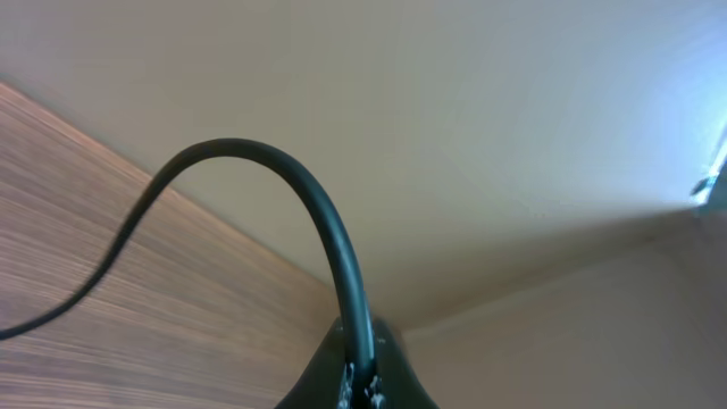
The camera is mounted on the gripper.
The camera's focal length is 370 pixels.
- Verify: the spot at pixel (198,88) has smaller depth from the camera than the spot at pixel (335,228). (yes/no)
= no
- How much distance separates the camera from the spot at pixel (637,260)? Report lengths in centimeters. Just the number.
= 81.5
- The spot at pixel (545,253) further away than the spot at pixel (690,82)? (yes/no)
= yes
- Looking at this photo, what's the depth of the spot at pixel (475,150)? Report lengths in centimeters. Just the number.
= 51.3
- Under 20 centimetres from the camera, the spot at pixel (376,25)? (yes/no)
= no
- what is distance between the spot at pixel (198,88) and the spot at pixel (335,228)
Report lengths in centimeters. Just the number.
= 34.6
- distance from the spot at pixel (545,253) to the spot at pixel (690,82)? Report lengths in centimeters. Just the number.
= 41.5
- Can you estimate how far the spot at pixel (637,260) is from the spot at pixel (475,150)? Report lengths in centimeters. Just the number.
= 58.4
